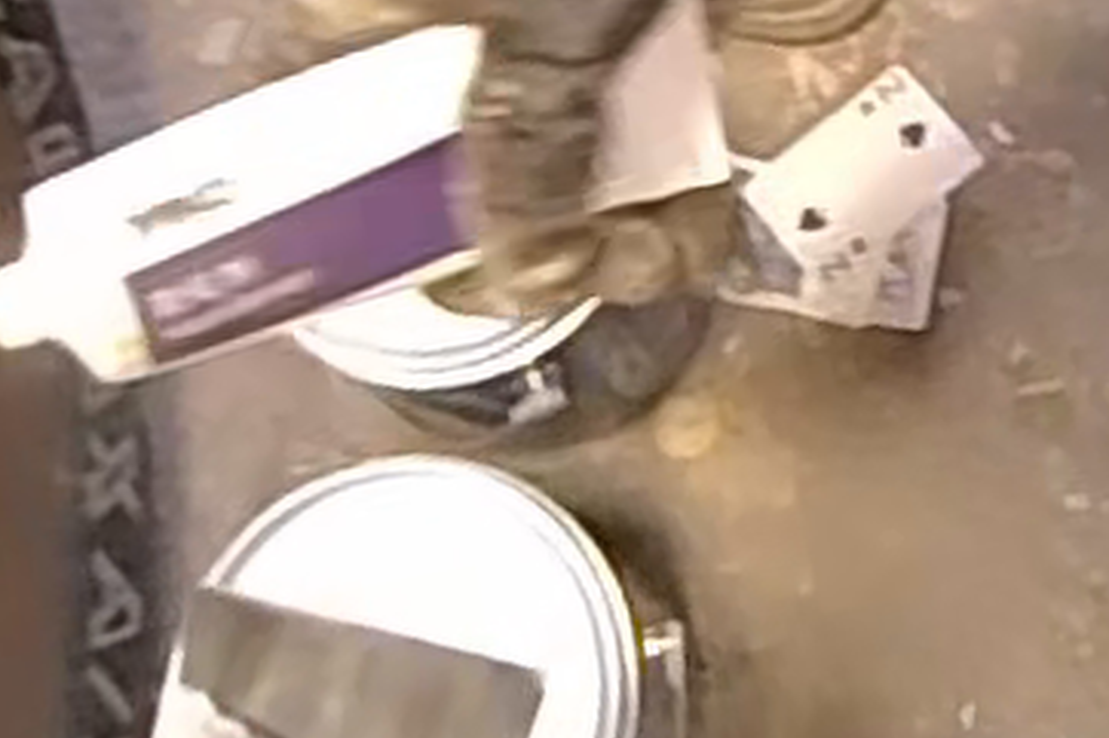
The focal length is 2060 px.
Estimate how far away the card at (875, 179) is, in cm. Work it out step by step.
Endpoints: (889, 67), (889, 324)
Actual size ≈ 10.6 cm
Size in the image = 324 - 67 = 257 px
Depth = focal length × actual size / size in the image = 2060 × 10.6 / 257 = 85.0 cm
